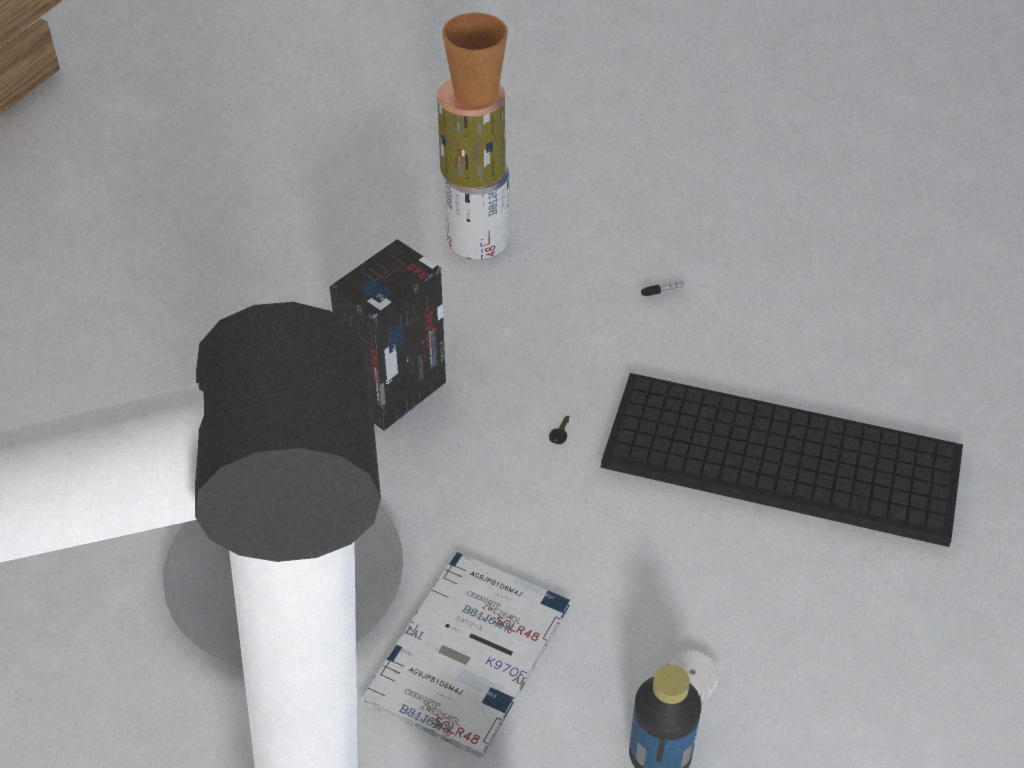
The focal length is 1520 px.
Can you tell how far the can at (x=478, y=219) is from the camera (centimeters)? 174
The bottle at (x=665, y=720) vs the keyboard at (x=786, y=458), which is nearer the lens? bottle
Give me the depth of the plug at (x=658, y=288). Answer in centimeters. 174
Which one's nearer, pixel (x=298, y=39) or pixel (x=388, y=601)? pixel (x=388, y=601)
